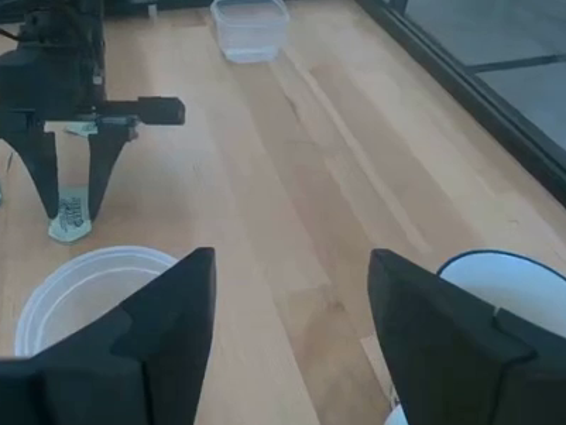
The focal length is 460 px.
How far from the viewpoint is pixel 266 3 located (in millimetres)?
579

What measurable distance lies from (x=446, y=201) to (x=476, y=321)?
1.235ft

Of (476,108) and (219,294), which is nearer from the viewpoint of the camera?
(219,294)

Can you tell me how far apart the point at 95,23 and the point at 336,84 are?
0.997 ft

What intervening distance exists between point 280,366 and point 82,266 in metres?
0.142

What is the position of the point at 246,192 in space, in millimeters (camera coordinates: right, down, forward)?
(-34, -18, 407)

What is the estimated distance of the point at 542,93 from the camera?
2.688 meters

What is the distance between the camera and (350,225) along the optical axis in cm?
39.5

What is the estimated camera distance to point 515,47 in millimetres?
3065

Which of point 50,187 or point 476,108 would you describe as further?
point 476,108

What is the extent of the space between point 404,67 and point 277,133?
0.228m

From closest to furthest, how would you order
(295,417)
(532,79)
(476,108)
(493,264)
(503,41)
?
1. (493,264)
2. (295,417)
3. (476,108)
4. (532,79)
5. (503,41)

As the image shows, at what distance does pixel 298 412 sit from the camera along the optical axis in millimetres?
283

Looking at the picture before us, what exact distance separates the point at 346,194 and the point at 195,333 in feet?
1.137

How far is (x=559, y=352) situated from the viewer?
0.065m

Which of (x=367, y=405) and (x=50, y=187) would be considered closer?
(x=367, y=405)

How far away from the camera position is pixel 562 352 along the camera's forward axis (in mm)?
65

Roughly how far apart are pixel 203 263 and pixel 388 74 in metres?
0.537

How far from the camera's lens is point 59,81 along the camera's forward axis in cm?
28.4

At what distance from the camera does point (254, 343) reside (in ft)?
1.018

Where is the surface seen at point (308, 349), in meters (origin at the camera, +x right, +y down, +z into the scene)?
(0.017, 0.093, 0.313)

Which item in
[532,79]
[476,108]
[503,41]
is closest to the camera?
[476,108]

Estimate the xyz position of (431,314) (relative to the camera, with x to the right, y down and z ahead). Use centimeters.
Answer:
(2.5, 1.7, 8.0)
